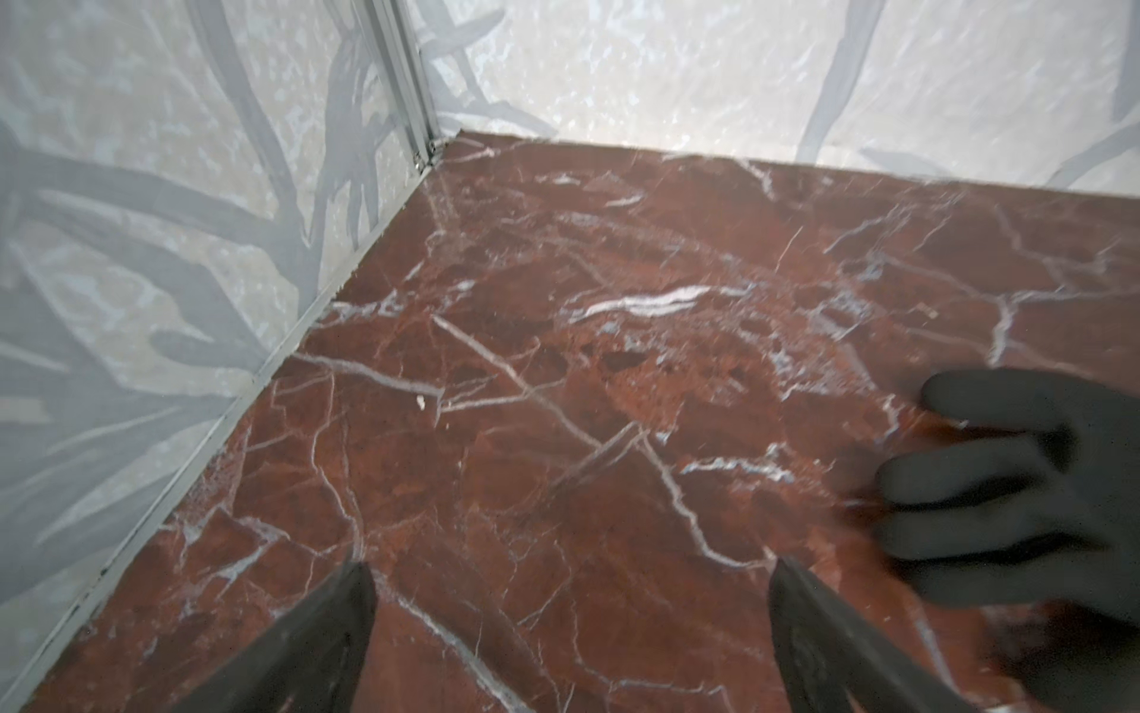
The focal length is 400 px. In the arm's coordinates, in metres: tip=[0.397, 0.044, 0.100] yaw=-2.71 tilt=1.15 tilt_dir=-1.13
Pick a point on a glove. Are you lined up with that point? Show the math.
Glove: pixel (1018, 494)
Going straight down, the gripper lands at: (575, 631)
Error right in the image ≈ 0.182 m
Error up in the image ≈ 0.038 m
Image right, in the arm's axes = (cos(yaw), sin(yaw)) = (cos(-2.71), sin(-2.71)) = (-0.908, -0.418)
Image up, in the arm's axes = (-sin(yaw), cos(yaw)) = (0.418, -0.908)
Move = error right * image right + error up * image up = 0.182 * (-0.908, -0.418) + 0.038 * (0.418, -0.908) = (-0.149, -0.111) m
New position = tip + move = (0.397, 0.044) + (-0.149, -0.111) = (0.248, -0.067) m
Length of the move = sqrt((-0.149)^2 + (-0.111)^2) = 0.186 m
Lined up (within 0.02 m)? 0.186 >= 0.02, so no
